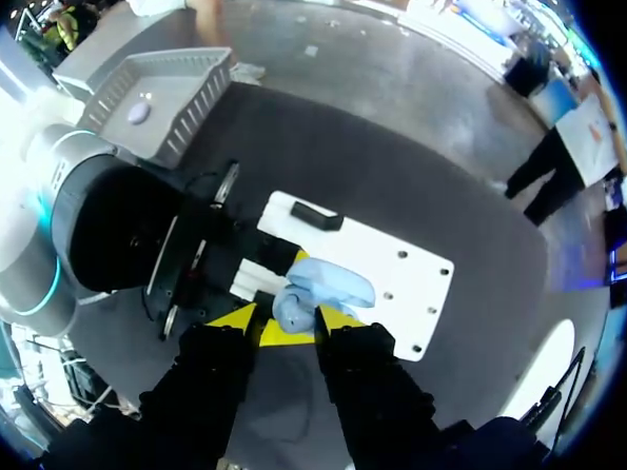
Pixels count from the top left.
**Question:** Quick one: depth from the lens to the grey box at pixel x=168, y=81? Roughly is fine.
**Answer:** The range from the camera to the grey box at pixel x=168, y=81 is 0.33 m.

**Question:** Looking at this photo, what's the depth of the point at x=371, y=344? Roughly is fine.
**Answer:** In camera coordinates, the point at x=371, y=344 has a depth of 0.09 m.

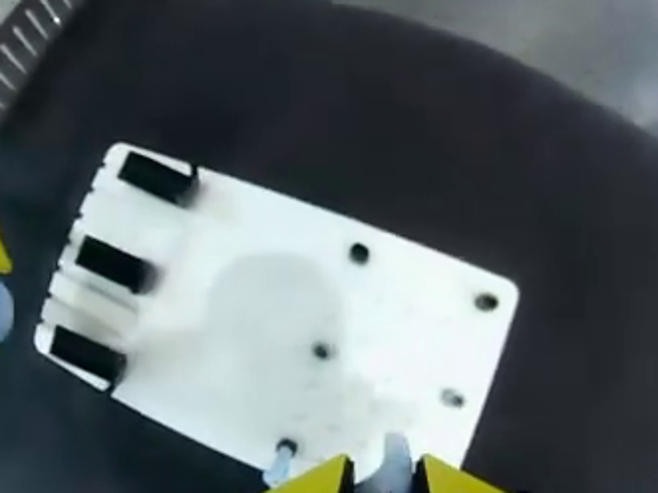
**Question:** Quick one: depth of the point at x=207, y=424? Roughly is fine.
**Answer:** The range from the camera to the point at x=207, y=424 is 0.23 m.

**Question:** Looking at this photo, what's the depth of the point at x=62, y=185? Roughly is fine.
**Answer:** In camera coordinates, the point at x=62, y=185 has a depth of 0.28 m.

